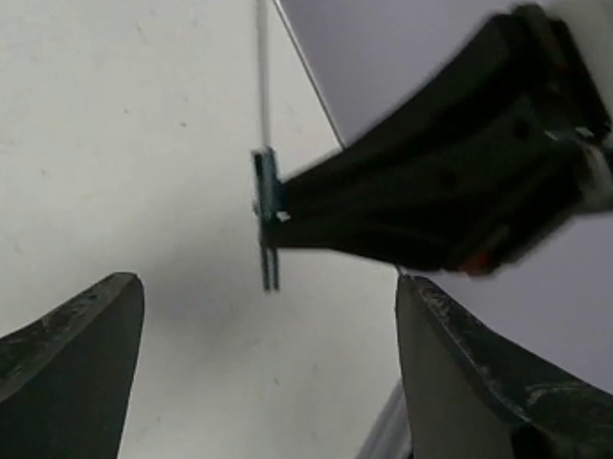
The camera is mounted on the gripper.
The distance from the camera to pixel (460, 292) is 76.8 cm.
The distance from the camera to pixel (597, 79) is 23.2 cm.
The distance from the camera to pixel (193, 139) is 49.6 cm.
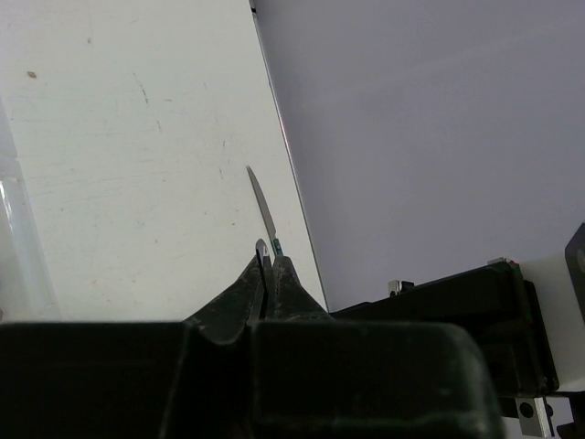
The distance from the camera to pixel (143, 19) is 40.4 cm.
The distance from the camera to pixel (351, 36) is 60.0 cm.
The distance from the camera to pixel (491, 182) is 56.0 cm.
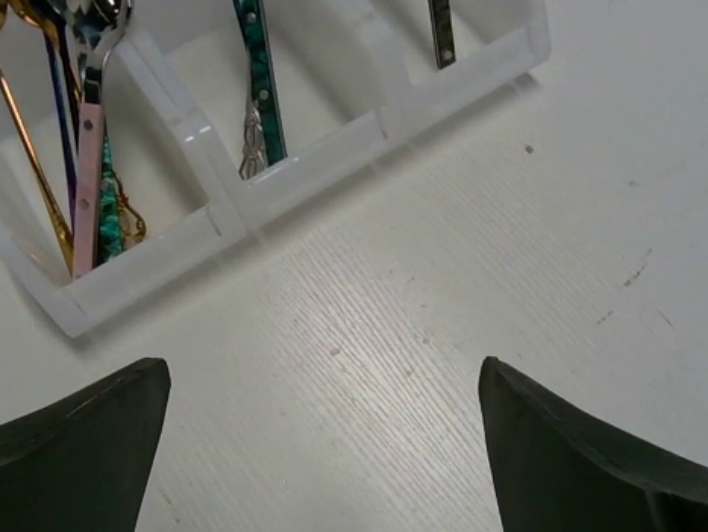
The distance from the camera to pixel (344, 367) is 36.0 cm.
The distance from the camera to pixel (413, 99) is 38.2 cm.
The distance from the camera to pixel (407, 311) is 37.5 cm.
